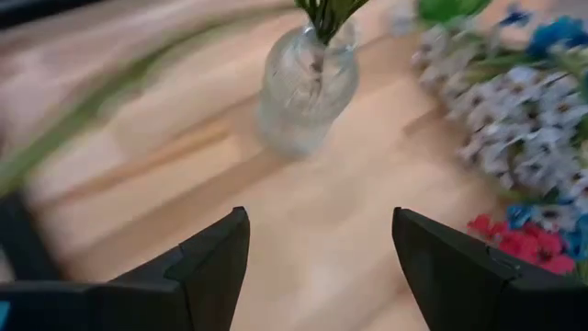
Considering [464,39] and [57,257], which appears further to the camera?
[464,39]

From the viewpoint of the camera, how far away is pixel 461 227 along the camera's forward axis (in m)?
0.284

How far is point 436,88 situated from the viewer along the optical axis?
312 millimetres

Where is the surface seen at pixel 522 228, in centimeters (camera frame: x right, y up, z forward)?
(20.7, -5.5, 26.9)

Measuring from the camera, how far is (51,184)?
0.217m

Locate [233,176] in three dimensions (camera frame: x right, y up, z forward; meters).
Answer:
(-0.052, -0.007, 0.248)

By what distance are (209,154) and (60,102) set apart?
12.1 cm

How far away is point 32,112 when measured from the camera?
0.226 metres

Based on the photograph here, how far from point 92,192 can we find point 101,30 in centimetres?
14.0

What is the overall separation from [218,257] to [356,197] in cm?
20.8

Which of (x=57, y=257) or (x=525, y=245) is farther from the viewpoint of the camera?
(x=525, y=245)

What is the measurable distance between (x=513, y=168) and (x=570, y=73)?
11.1 cm

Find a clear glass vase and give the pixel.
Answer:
(305, 87)

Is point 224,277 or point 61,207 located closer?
point 224,277

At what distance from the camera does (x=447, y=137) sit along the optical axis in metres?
0.304

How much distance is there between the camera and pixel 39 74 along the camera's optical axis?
0.234 m

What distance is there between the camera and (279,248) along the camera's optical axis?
0.796ft

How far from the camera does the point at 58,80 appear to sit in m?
0.236
